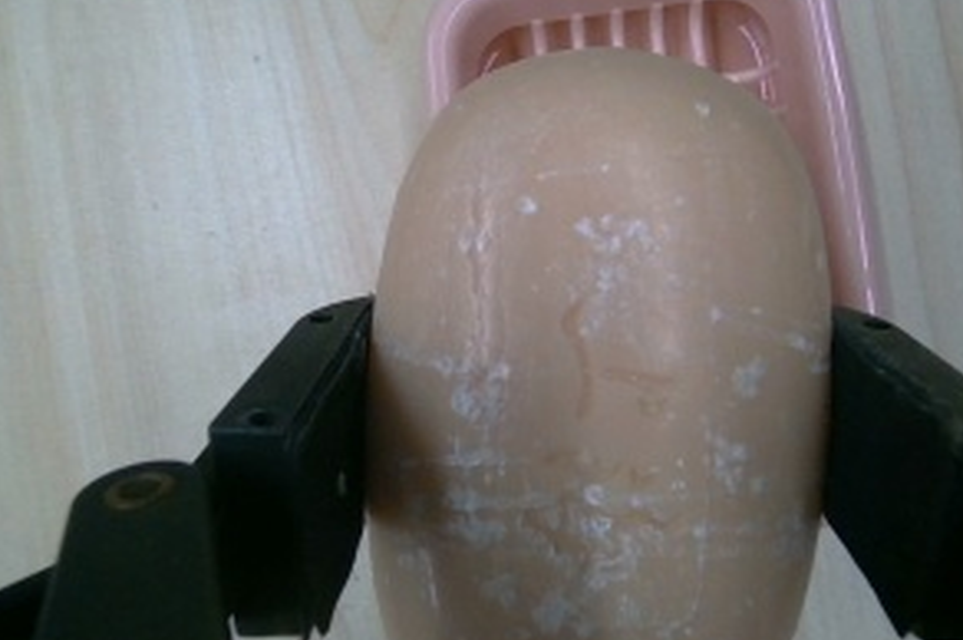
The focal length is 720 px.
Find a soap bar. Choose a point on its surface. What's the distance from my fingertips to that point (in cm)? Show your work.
Where the fingertips would meet: at (573, 334), depth: about 11.2 cm
Soap bar: at (598, 377), depth: about 7.4 cm
Forward = object depth - fingertip depth = 7.4 - 11.2 = -3.8 cm
Right of the fingertips: about 0.0 cm
Down from the fingertips: about 0.2 cm
Distance = sqrt(forward^2 + right^2 + down^2) = sqrt((-3.8)^2 + 0.0^2 + 0.2^2) = 3.8 cm
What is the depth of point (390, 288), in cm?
8.1
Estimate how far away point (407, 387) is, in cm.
7.9
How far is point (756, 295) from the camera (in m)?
0.076
